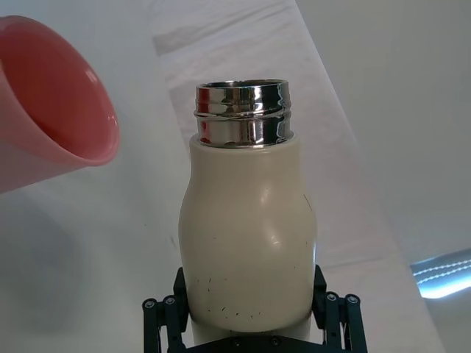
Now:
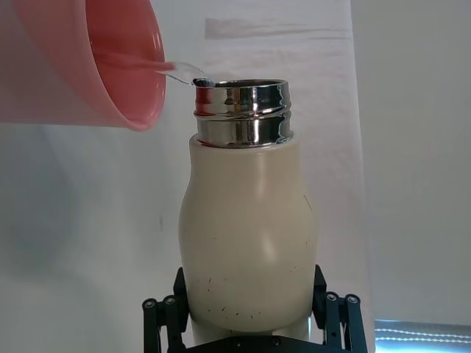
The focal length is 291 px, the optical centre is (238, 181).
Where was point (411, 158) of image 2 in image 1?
[393, 98]
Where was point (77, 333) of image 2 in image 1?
out of view
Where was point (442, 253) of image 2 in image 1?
[455, 178]
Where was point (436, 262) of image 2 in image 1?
[452, 190]
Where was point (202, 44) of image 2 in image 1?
[156, 62]
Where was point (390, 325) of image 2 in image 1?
[429, 264]
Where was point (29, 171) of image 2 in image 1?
[24, 237]
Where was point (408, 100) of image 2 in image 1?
[371, 44]
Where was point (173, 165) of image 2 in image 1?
[166, 185]
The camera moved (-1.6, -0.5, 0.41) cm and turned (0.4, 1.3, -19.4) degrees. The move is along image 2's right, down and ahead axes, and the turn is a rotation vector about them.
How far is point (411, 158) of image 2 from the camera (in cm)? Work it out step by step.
Match in image 1: (393, 98)
Lens distortion: small
Corrected for the turn = (393, 98) rotated by (-0.4, -1.3, 19.4) degrees = (403, 155)
Parallax in x = 403 − 411 = -8 px, too small to triangulate
Depth ≈ 63.2 cm
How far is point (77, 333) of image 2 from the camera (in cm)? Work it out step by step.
Match in image 1: out of view, so can't triangulate
Depth ≈ 20.1 cm
